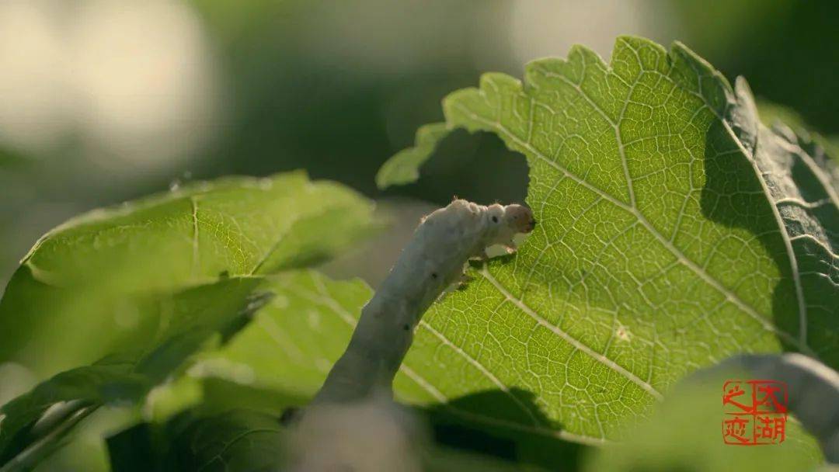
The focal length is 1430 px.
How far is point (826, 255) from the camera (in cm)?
18.9
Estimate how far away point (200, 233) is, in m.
0.194
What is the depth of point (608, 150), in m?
0.192
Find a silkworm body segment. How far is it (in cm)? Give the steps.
Pixel: (417, 292)
Opposite edges: (325, 400), (492, 205)
Size in the image = sqrt((492 - 325)^2 + (400 - 205)^2) = 257 px
Actual size: about 3.6 cm
Depth = focal length * actual size / size in the image = 1430 * 3.6 / 257 = 20.0 cm
